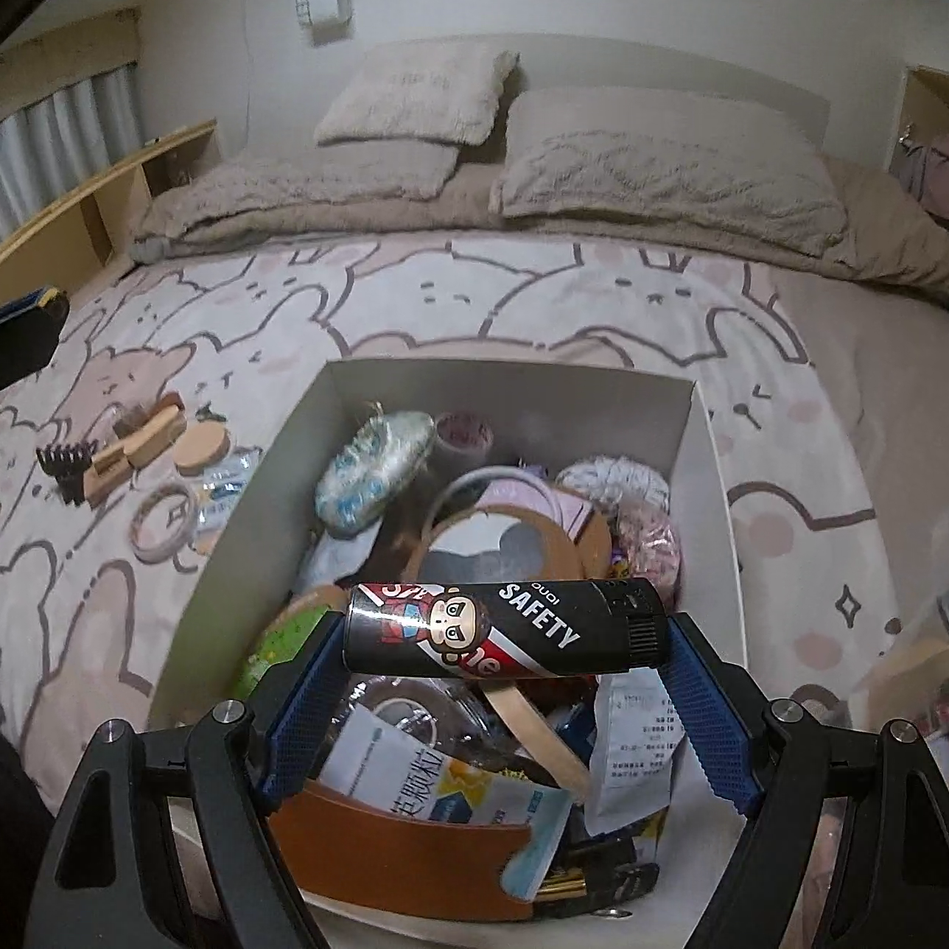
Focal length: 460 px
Q1. Suppose you tipped the photo onto its side so its top edge faced right. Which of the black lighter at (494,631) or the round wooden disc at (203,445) would sit nearer the left edge?
A1. The black lighter.

Q2. Which half of the photo, left or right, would you crop off to keep the round wooden disc?
A2. Right.

Q3. If the black lighter were nudged slightly to the left from the camera's view, would the black lighter and the round wooden disc end up further apart or closer together?
A3. Closer together.

Q4. If the camera moved only as far as the black lighter is away, would it still fall short of the round wooden disc?
A4. Yes.

Q5. Suppose one were moved onto the camera's line of sight to the other, both keeping their distances. Which of the black lighter or the round wooden disc would be blocked?
A5. The round wooden disc.

